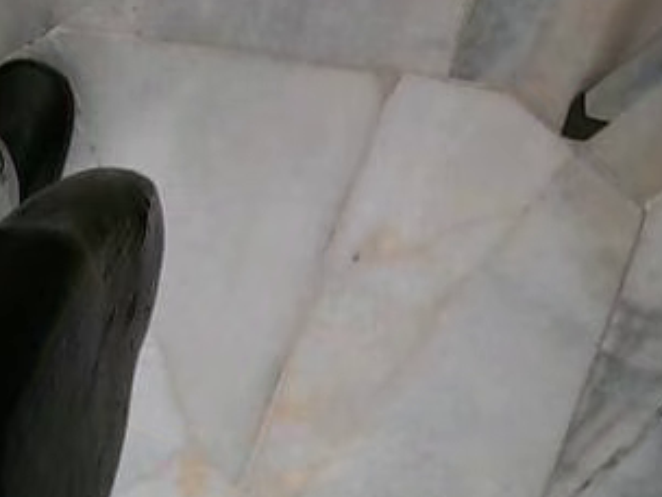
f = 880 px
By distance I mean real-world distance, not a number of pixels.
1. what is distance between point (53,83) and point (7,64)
3.4 centimetres
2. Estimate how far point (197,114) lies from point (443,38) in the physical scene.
18.6 centimetres
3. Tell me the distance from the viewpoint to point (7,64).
58.0 centimetres
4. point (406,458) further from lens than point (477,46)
yes
